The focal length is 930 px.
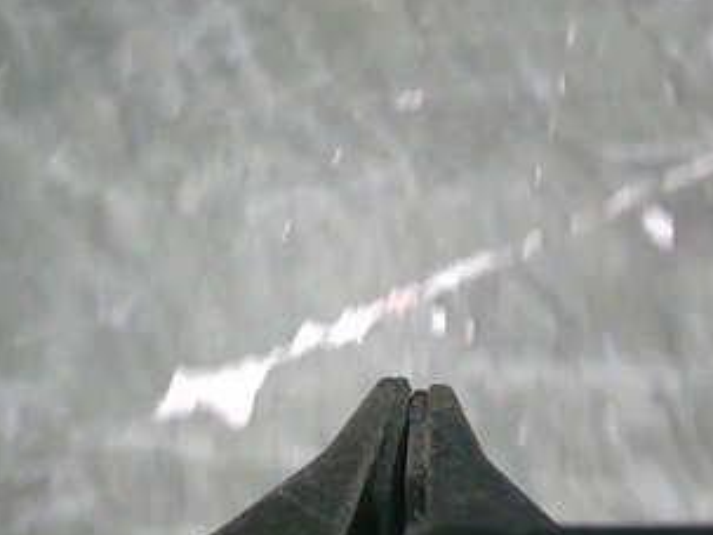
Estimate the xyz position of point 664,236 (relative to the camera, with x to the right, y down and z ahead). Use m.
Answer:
(0.073, -0.007, 0.214)

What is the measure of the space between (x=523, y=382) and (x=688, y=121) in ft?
0.244

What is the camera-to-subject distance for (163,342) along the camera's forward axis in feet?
0.903

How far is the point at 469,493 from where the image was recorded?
9.7cm

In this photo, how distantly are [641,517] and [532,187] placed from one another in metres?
0.084

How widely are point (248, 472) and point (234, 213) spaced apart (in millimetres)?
73

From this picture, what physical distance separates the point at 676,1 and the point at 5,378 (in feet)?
0.744

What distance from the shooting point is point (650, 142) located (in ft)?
0.714

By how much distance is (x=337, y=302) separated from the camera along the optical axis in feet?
0.823

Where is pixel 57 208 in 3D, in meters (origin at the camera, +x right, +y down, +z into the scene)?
(-0.092, -0.018, 0.297)

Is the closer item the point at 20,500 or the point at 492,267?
the point at 492,267

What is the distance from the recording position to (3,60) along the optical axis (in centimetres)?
31.3

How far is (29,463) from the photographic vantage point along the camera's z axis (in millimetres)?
294

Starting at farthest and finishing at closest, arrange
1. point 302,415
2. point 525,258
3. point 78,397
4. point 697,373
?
point 78,397, point 302,415, point 525,258, point 697,373

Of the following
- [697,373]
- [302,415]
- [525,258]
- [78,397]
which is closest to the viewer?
[697,373]

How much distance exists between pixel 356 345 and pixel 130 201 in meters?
0.087

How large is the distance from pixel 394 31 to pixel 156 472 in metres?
0.141

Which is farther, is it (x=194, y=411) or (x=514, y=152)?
(x=194, y=411)

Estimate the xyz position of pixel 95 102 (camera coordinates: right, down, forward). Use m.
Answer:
(-0.080, -0.050, 0.295)

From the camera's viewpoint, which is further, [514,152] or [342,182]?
[342,182]

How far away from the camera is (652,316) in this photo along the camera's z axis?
21.3 cm

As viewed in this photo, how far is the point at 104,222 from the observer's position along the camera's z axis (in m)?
0.289

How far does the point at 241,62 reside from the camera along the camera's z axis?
0.892 feet
